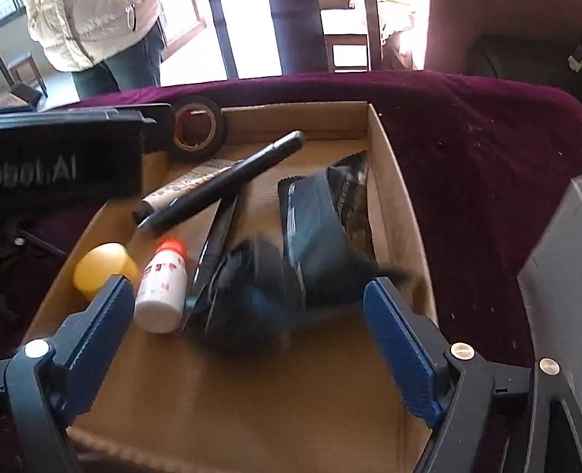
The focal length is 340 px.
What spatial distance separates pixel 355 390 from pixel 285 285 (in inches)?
2.89

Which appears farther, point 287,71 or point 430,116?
point 287,71

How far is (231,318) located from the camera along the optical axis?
0.570 ft

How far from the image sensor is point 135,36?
692 millimetres

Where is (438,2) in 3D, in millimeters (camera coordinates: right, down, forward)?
(550, -786, 903)

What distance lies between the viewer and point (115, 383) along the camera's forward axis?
17.8 cm

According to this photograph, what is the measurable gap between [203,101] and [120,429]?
0.936ft

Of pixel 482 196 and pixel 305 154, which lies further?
pixel 305 154

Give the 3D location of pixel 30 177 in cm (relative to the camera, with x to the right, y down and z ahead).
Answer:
(-5.4, -1.1, 5.5)

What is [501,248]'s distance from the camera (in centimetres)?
23.0

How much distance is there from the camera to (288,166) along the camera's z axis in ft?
0.991

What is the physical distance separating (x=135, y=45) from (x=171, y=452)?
0.911 meters

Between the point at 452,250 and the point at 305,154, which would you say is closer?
the point at 452,250

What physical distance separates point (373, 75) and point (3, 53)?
4368mm

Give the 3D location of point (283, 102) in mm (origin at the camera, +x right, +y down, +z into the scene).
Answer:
(-6, -155, 374)

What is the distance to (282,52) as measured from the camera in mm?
738

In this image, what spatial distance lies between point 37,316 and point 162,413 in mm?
93

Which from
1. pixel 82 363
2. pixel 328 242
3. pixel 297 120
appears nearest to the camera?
pixel 82 363

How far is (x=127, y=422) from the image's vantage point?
0.162 meters

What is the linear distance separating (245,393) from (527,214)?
0.260 metres

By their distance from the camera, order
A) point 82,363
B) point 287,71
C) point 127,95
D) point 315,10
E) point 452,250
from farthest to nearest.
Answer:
point 287,71
point 315,10
point 127,95
point 452,250
point 82,363

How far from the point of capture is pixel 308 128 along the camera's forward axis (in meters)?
0.314

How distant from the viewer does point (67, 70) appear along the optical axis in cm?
70.9
